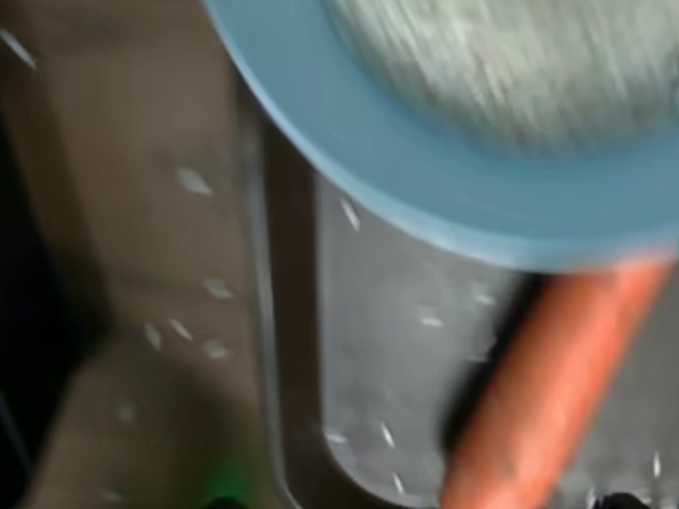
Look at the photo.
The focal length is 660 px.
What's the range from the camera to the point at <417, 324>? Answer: 18 cm
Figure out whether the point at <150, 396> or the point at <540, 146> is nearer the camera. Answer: The point at <540, 146>
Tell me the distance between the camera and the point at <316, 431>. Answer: 20 cm
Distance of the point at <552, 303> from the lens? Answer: 16 cm
